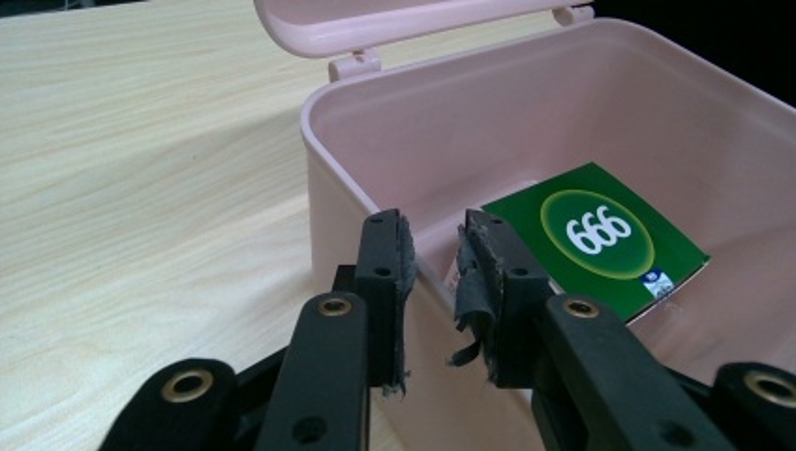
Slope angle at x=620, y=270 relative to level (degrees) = 3 deg
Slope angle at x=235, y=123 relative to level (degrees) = 0 deg
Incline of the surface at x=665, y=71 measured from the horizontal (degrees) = 84 deg
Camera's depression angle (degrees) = 50 deg
